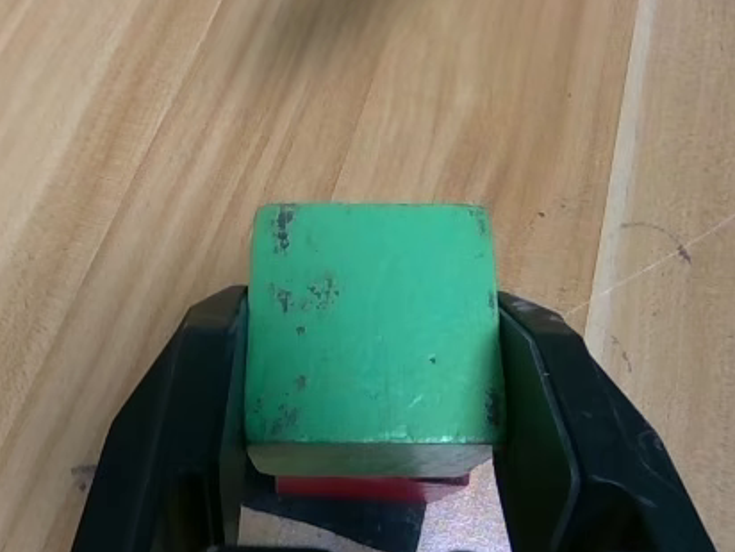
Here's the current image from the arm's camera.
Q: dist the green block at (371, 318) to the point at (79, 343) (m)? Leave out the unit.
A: 0.109
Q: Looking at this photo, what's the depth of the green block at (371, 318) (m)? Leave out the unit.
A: 0.110
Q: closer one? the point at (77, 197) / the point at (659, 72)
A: point at (77, 197)
